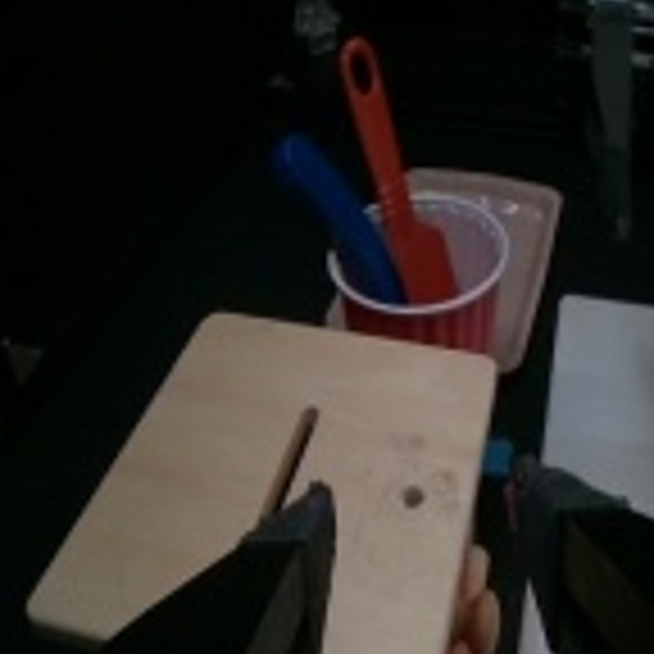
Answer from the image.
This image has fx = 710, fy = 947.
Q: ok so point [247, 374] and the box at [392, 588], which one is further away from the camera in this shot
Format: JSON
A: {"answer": "point [247, 374]"}
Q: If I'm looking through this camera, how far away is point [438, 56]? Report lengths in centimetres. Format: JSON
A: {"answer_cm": 79.8}
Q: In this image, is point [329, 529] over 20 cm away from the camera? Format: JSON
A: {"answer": false}
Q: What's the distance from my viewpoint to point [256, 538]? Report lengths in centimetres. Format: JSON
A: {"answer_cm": 11.5}
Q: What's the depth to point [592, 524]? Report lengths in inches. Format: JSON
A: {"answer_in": 4.1}
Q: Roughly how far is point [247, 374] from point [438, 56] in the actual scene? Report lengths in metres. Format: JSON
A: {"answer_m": 0.557}
